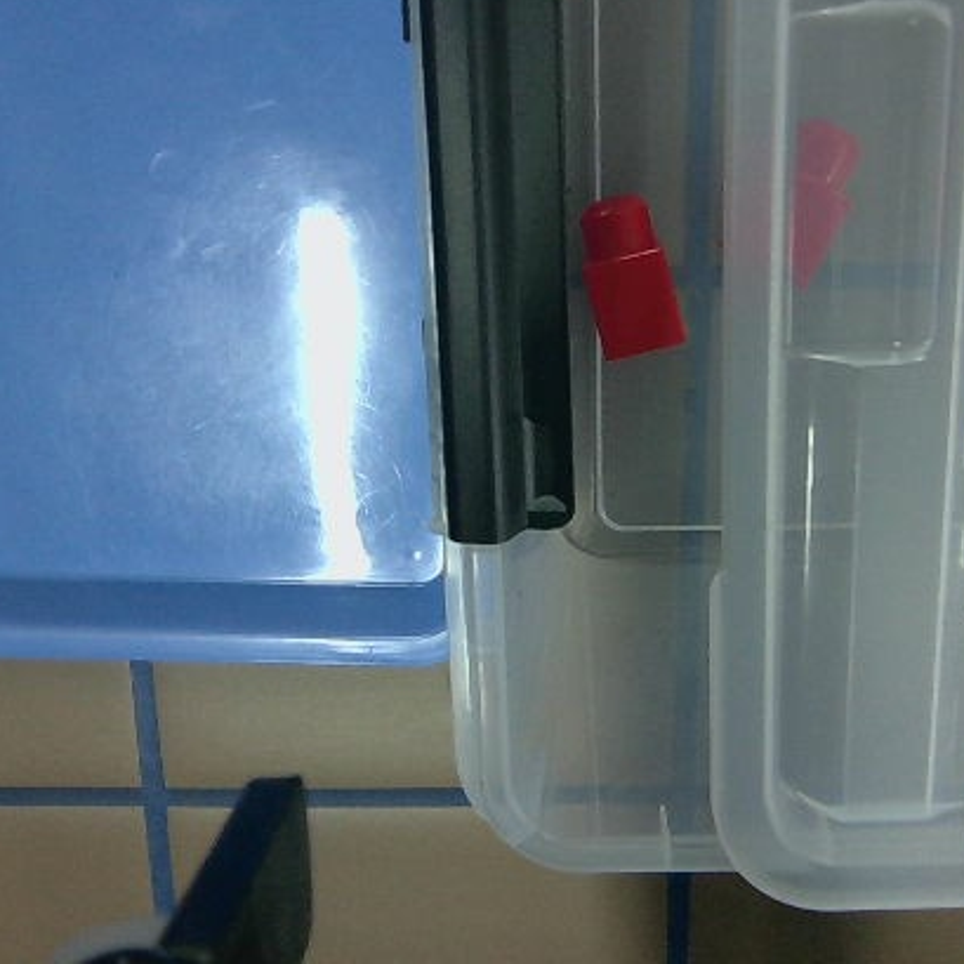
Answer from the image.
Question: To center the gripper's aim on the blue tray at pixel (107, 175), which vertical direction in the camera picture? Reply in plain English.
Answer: To be aimed dead at the blue tray, I should move in my camera view up.

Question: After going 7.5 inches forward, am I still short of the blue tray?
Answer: Yes.

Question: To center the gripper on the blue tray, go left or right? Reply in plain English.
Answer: To grasp the blue tray, the jaws have to slide left.

